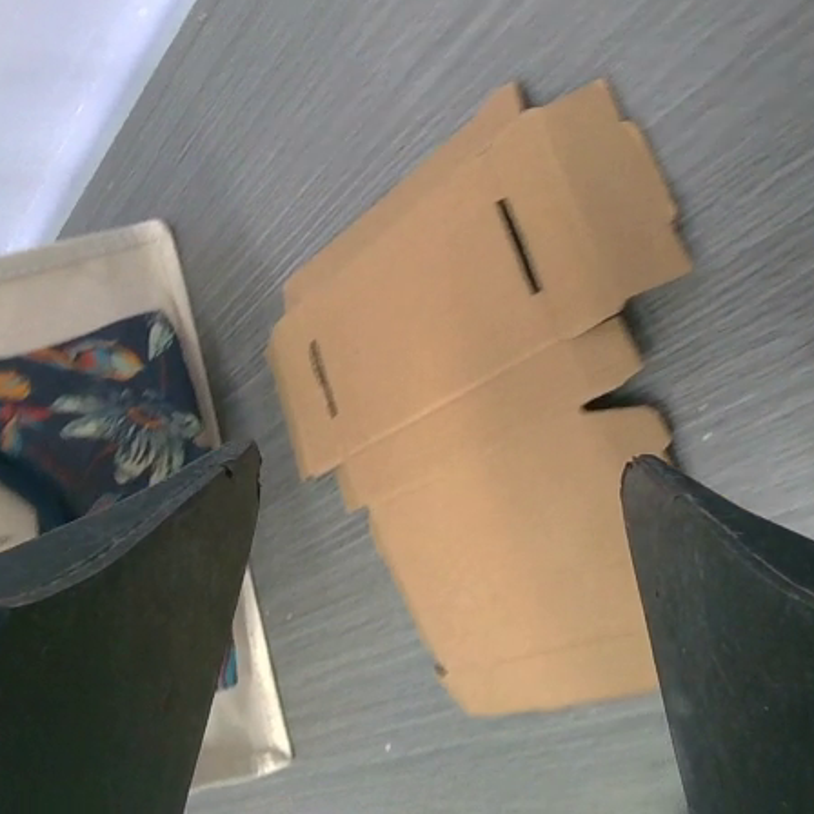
jaw tip to the cardboard at column 446, row 340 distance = 0.152 m.
